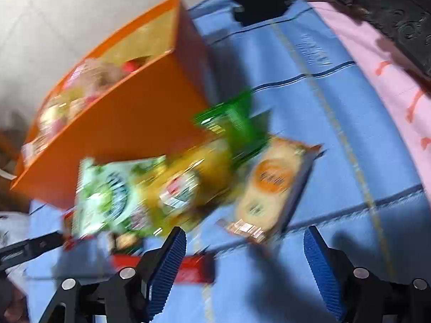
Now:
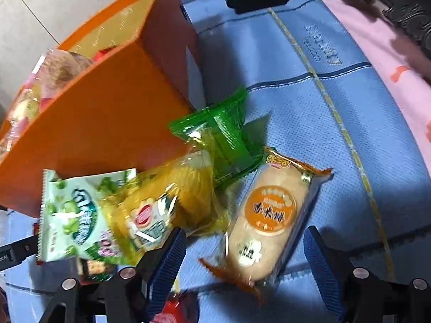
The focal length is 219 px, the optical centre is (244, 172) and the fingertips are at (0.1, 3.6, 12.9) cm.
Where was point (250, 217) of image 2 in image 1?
[256, 183]
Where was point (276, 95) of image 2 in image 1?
[277, 93]
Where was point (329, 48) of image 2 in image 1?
[320, 52]
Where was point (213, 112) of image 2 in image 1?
[226, 107]
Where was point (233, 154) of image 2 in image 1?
[243, 140]
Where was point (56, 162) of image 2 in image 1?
[93, 153]
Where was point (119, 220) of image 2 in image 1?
[149, 195]
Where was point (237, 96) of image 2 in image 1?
[245, 96]
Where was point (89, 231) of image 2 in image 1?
[122, 209]
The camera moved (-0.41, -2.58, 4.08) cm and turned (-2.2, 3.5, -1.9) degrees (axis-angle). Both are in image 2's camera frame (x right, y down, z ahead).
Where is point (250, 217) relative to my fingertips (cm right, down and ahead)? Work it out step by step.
Same point in image 1: (256, 183)
Lens distortion: small
With the camera's turn undone = (256, 183) rotated by (2.2, -3.5, 1.9) degrees = (242, 175)
Shift in y = 175 - 217 = -42 px
Pixels from centre = 175 - 172 = 3 px
Depth = (focal length * move down - pixels from centre * move ahead) / shift = (219 * (-2.58) - 3 * 4.08) / (-42) = (-565.02 - 12.24) / (-42) = -577.26 / (-42) = 13.7 cm
Right of the camera = (x - centre x) * depth / focal length = (250 - 244) * 13.7 / 219 = 0.4 cm
Down from the camera = (y - centre y) * depth / focal length = (217 - 172) * 13.7 / 219 = 2.8 cm
Offset = (right, down, depth) - fingertips = (0.4, 2.8, 13.7) - (0.1, 3.6, 12.9) = (0.3, -0.8, 0.8) cm
Between the fingers? maybe
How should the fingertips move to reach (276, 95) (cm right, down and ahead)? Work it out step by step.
Same point in image 1: (277, 93)
Lens distortion: too large to triangulate
Estimated depth: about 19.4 cm
Right of the camera: about 3.0 cm
Down from the camera: about -7.2 cm
Offset = (right, down, depth) - fingertips = (3.0, -7.2, 19.4) - (0.1, 3.6, 12.9) = (2.9, -10.8, 6.5) cm
Between the fingers? no
